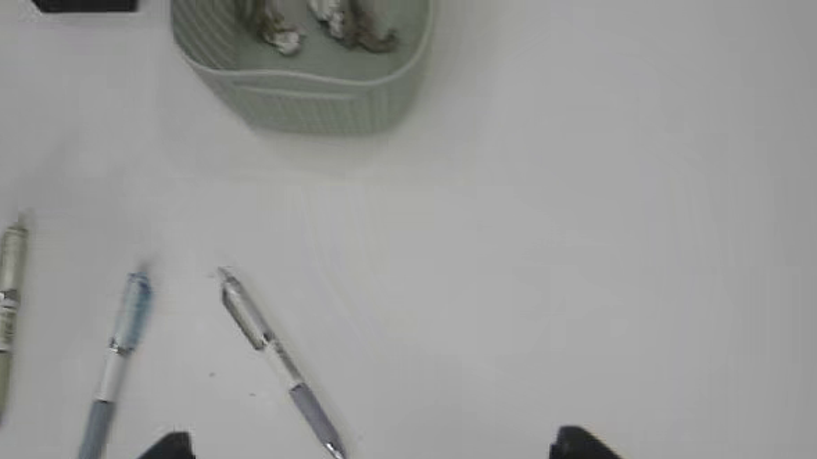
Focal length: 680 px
If the blue pen @ (111, 375) is handed over to where the grey pen @ (279, 364) sits, which way does it travel in the image, right or left?
right

If the gripper drifted off the blue pen @ (111, 375) and ended up over the grey pen @ (279, 364), which way did it drift, right or left?
right

Relative to the green pen @ (3, 326), does the gripper go toward or away from it when sliding slightly right in the camera's view?
away from

For 'the gripper does not have the green pen @ (3, 326) on its ___ side' to be accurate in the camera view, which word goes in the blank, right or left?
right

